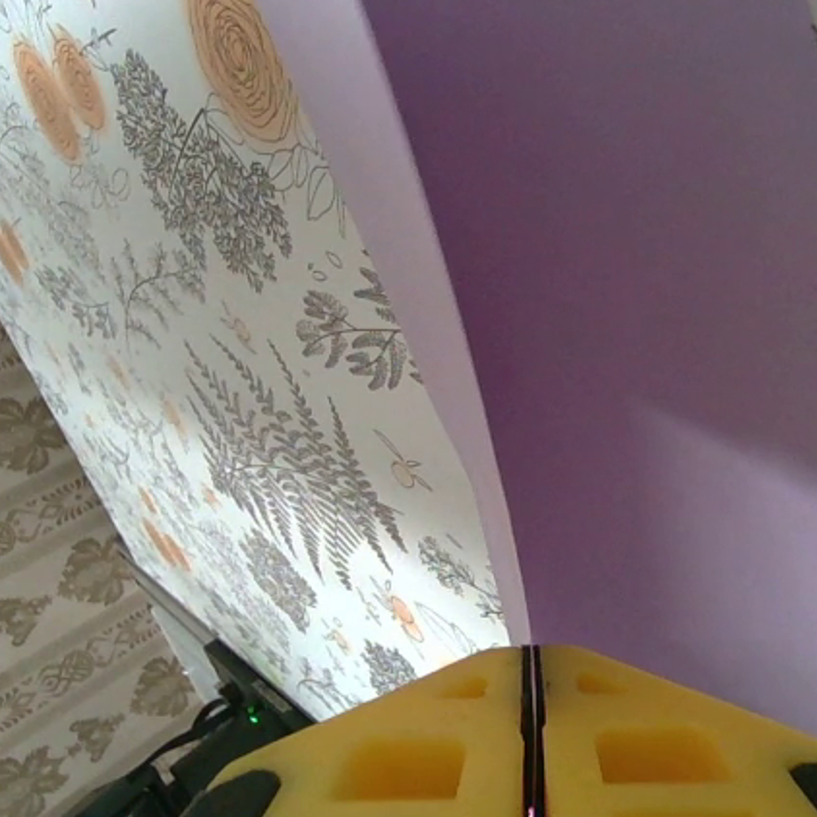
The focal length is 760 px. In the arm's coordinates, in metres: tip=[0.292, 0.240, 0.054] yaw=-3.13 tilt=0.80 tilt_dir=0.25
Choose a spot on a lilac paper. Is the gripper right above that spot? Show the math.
Lilac paper: pixel (717, 455)
Where the gripper would land: (711, 515)
Offset right in the picture ≈ -0.001 m
Offset up in the picture ≈ 0.012 m
Picture right, in the arm's axes = (cos(yaw), sin(yaw)) = (cos(-3.13), sin(-3.13)) = (-1.000, -0.012)
Picture up, in the arm's axes = (-sin(yaw), cos(yaw)) = (0.012, -1.000)
Move = offset right · picture right + offset up · picture up = -0.001 · (-1.000, -0.012) + 0.012 · (0.012, -1.000) = (0.001, -0.012) m
Target = tip + move = (0.292, 0.240) + (0.001, -0.012) = (0.293, 0.228) m
Length of the move = √(0.001² + (-0.012)²) = 0.012 m
Lined up (within 0.02 m)? 0.012 < 0.02, so yes
